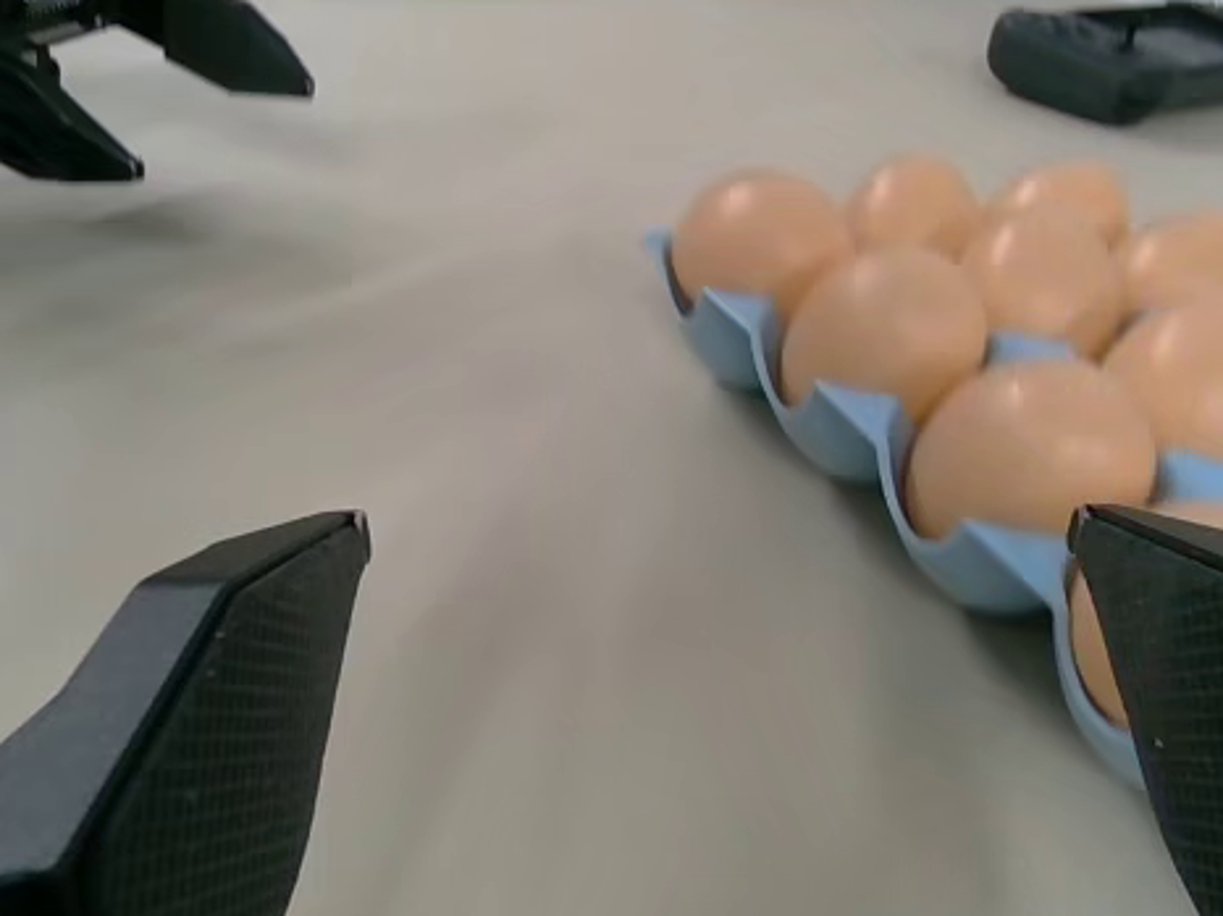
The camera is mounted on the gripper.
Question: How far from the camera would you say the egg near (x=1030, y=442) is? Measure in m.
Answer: Looking through the camera, the egg near (x=1030, y=442) is about 0.187m away.

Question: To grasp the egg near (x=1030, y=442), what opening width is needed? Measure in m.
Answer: The width across the egg near (x=1030, y=442) works out to 0.044m.

